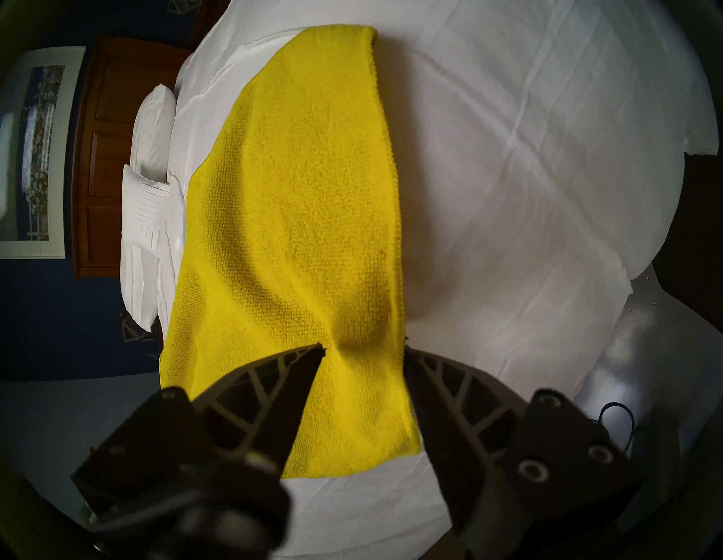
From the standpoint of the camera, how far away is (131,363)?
2193 mm

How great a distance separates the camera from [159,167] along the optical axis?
1.103 m

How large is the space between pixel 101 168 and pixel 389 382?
2.244 m

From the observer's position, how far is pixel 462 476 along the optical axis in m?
0.060

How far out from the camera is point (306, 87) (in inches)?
4.51

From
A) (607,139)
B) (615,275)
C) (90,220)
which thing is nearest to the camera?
(607,139)

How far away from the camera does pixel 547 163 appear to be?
0.404 feet

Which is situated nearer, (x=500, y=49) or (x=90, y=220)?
(x=500, y=49)

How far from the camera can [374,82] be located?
0.102 meters

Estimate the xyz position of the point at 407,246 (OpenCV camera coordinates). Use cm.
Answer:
(2.3, -1.3, 12.5)

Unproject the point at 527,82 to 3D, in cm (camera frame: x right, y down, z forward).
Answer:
(7.7, -8.6, 10.7)

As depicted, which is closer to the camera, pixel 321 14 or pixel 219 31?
pixel 321 14

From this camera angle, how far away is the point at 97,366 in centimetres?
201.6

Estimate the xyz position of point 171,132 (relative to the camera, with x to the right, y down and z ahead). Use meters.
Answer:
(-0.820, -0.620, 1.079)

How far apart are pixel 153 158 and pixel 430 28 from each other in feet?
4.608

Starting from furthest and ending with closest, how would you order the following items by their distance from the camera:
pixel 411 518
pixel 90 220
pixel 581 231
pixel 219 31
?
pixel 90 220
pixel 219 31
pixel 411 518
pixel 581 231

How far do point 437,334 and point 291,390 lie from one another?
0.291 ft

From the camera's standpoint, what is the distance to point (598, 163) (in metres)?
0.130

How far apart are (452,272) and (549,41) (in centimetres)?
12.0

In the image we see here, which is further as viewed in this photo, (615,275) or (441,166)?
(615,275)

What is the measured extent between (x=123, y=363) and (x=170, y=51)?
2.509 meters

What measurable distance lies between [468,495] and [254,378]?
0.071 m

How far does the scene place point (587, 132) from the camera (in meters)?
0.121
